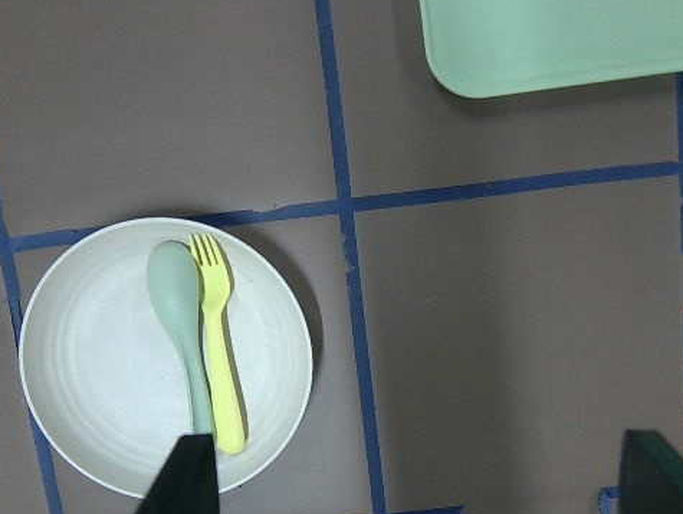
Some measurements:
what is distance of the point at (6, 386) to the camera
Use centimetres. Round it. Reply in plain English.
From the lens, the point at (6, 386) is about 49 centimetres away.
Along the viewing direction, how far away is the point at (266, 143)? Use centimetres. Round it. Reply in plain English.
Looking through the camera, the point at (266, 143) is about 47 centimetres away.
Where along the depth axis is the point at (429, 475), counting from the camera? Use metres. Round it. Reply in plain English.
In camera coordinates, the point at (429, 475) has a depth of 0.49 metres.
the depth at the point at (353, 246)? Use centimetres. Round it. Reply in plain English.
The point at (353, 246) has a depth from the camera of 47 centimetres.
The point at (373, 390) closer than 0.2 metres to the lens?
Nope.
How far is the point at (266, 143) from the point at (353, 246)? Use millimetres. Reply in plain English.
Between the point at (266, 143) and the point at (353, 246), the distance is 92 millimetres.
